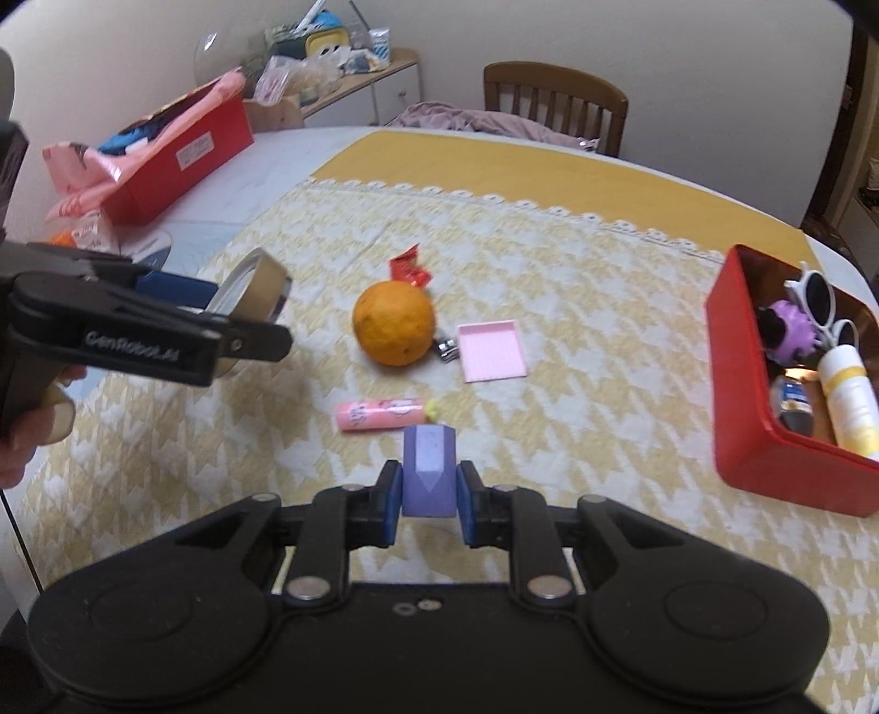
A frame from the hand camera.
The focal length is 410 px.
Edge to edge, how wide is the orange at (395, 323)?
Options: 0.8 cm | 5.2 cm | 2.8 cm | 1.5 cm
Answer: 5.2 cm
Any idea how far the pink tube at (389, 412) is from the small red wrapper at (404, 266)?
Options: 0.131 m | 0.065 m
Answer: 0.131 m
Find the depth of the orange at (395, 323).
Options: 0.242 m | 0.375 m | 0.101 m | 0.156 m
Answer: 0.242 m
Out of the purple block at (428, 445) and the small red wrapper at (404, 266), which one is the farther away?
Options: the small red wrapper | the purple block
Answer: the small red wrapper
